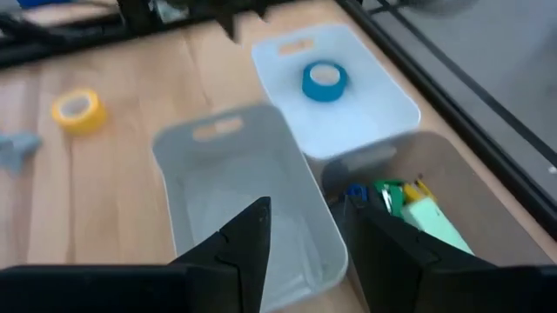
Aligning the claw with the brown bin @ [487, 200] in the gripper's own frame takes 179 mm to the right and 69 mm down.
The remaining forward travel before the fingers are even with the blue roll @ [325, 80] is 313 mm.
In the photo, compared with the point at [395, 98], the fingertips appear lower.
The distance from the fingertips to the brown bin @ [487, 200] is 232 mm.
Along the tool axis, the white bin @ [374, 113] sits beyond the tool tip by 274 mm.
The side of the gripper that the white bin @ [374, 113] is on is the right.
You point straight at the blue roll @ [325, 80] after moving 52 mm to the right and 20 mm up.
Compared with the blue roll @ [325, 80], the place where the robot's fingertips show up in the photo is lower.
